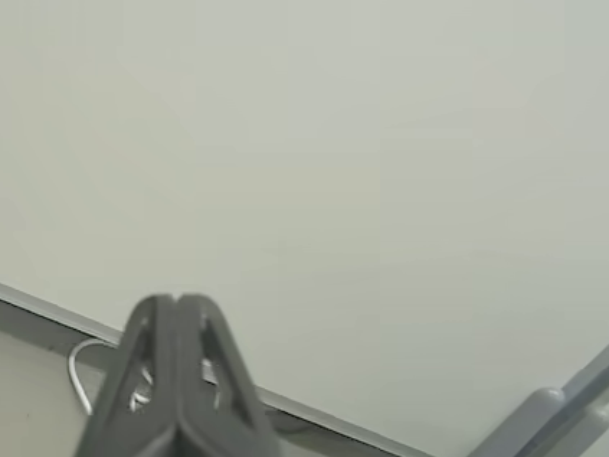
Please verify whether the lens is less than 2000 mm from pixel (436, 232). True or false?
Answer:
true
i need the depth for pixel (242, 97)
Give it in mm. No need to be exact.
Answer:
657 mm
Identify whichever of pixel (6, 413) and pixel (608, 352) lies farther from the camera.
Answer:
pixel (608, 352)
